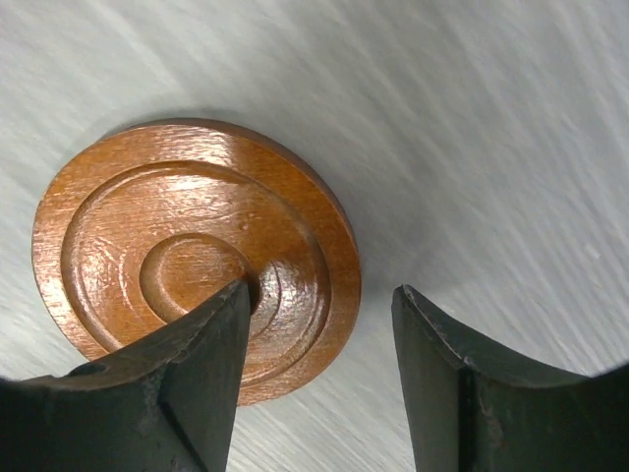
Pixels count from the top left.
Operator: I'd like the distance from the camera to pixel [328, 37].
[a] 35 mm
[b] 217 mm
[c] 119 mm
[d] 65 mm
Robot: c
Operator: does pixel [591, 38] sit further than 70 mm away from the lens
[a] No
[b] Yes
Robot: b
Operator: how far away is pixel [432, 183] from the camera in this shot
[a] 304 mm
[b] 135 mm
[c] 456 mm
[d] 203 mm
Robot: b
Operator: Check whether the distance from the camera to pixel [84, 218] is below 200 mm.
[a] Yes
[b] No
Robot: a
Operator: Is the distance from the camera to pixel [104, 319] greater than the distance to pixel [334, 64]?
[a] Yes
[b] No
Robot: a
